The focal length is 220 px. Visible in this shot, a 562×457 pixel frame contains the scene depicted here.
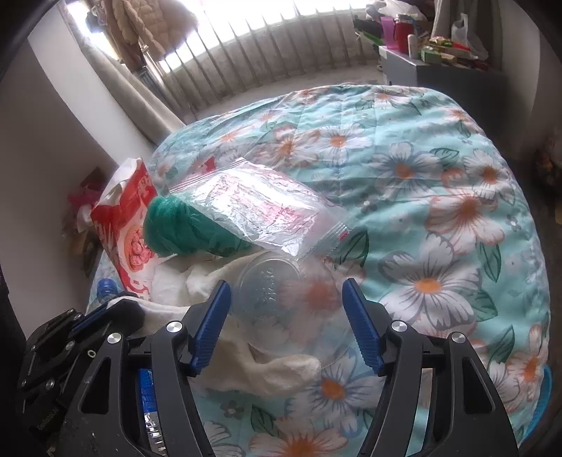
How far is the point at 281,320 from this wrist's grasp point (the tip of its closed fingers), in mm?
21

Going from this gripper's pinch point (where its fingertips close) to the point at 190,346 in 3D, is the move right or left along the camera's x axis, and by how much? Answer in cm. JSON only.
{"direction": "left", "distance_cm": 3.8}

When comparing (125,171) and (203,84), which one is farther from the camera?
(203,84)

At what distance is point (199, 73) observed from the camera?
1698 mm

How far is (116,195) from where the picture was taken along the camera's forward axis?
158 mm

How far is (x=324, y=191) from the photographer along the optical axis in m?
0.180

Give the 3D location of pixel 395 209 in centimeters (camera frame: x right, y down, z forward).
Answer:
(8.0, -1.7, 14.6)

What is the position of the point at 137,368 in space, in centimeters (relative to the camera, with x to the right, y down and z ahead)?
(-6.0, 5.5, 5.8)

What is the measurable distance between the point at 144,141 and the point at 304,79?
1472 mm

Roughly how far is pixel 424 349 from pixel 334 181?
147mm

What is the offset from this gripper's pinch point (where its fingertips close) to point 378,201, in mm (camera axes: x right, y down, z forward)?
(69, -60, 26)

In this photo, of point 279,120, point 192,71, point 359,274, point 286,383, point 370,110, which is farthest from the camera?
point 192,71

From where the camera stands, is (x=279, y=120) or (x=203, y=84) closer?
(x=279, y=120)

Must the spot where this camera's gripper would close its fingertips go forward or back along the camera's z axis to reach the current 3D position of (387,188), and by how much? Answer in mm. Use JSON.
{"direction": "forward", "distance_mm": 27}

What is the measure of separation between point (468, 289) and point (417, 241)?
0.164 feet

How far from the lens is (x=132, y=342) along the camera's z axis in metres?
0.067

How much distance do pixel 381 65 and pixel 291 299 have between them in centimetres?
116.7

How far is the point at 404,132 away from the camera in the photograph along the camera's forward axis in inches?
6.89

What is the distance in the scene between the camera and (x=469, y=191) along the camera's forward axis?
0.127 m

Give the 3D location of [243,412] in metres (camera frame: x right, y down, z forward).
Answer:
(-0.031, 0.128, 0.111)

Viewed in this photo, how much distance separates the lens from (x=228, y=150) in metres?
0.253

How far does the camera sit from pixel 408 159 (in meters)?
0.159

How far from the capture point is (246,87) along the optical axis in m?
1.884

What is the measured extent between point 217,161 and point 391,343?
261 millimetres

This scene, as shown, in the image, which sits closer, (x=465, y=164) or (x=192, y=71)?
(x=465, y=164)

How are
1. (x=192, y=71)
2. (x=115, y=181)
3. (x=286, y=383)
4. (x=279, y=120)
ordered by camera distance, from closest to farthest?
(x=286, y=383), (x=115, y=181), (x=279, y=120), (x=192, y=71)

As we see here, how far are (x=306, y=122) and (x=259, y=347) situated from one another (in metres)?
0.233
